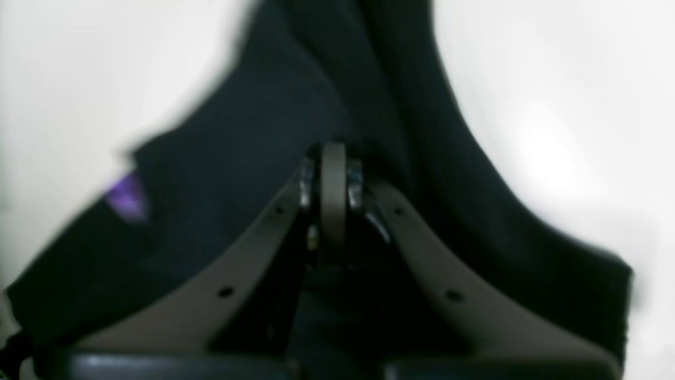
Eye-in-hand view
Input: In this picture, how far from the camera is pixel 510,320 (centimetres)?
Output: 5.3 cm
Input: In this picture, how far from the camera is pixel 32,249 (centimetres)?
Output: 40.7 cm
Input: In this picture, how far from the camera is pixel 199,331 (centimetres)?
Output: 4.9 cm
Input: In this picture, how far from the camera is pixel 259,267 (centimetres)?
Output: 6.5 cm
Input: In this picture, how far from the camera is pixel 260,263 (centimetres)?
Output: 6.6 cm
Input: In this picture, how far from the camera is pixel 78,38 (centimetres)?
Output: 30.9 cm
